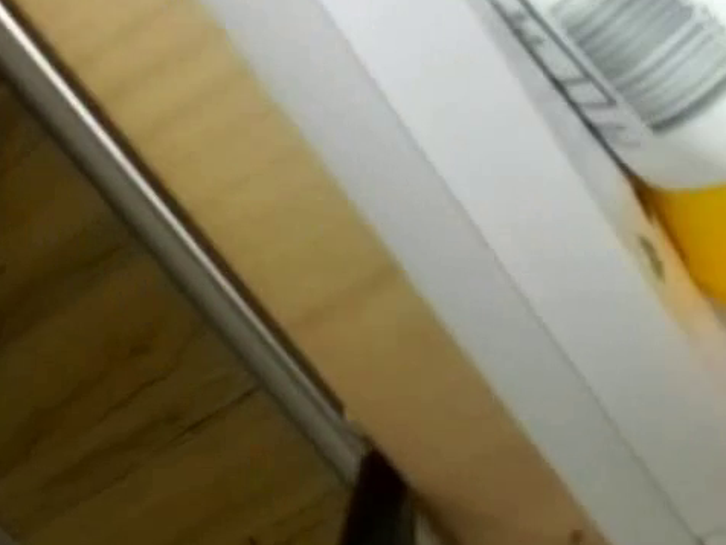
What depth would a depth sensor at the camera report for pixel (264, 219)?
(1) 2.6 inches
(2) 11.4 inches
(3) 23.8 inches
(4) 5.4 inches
4
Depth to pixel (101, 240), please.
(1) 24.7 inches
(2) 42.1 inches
2
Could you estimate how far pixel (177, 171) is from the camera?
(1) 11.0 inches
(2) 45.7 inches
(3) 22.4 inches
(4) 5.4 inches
4
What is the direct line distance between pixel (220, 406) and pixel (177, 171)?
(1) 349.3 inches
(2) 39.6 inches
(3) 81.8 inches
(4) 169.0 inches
2
